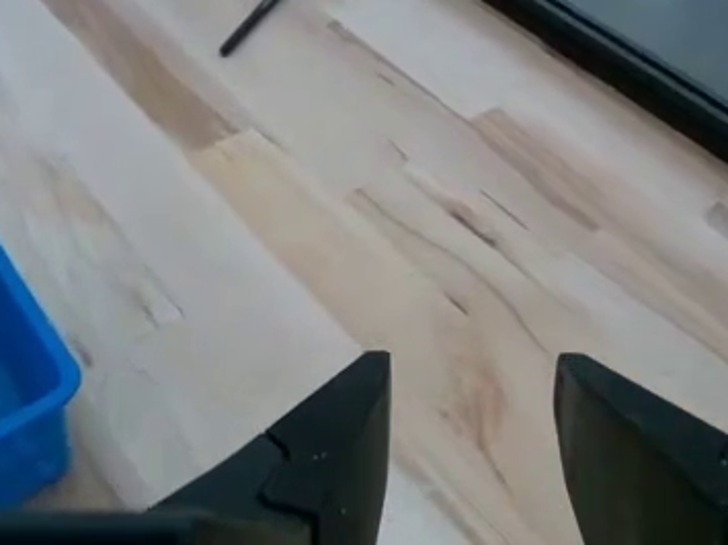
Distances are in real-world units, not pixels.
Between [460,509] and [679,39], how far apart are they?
87.75 inches

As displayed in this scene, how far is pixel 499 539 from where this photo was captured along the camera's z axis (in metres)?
0.215

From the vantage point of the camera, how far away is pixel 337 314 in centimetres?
26.7

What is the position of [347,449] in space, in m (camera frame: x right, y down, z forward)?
(-0.002, 0.019, 0.072)

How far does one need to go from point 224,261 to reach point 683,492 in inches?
9.27

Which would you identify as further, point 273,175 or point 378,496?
point 273,175

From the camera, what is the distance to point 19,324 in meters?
0.204

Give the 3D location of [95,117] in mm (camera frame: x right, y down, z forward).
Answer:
(-129, -75, 330)

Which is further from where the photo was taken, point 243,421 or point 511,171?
point 511,171

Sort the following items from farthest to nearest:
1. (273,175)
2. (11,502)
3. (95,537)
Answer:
(273,175), (11,502), (95,537)

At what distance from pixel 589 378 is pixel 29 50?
1.187ft

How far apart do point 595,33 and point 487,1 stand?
0.266 ft

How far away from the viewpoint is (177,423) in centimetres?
23.5

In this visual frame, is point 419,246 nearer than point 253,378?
No

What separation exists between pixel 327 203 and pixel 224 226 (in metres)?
0.046

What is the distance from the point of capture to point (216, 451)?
22.9 cm

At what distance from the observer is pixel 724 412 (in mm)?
249

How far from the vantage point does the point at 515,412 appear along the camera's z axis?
0.244 m

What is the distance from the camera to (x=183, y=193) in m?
0.303

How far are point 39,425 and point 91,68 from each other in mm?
230

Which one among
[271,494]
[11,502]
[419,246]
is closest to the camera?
[271,494]

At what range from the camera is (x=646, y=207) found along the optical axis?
1.042 feet

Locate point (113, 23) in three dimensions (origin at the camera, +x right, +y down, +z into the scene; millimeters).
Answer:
(-138, -139, 380)
